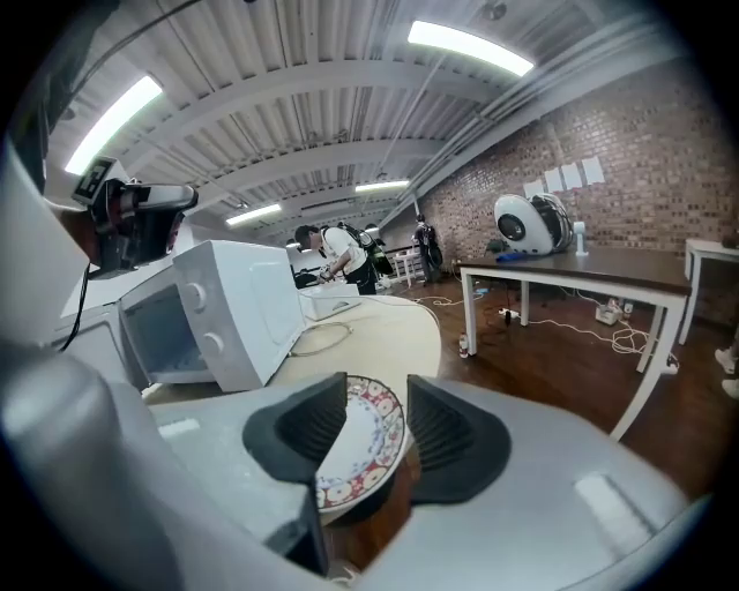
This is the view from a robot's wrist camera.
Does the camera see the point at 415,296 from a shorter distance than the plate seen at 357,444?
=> No
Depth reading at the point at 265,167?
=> 7.2 feet
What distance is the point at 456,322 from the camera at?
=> 5.9 feet
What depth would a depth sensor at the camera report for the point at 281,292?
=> 1.2 feet
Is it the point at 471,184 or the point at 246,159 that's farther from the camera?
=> The point at 471,184
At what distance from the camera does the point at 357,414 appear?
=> 0.6 feet
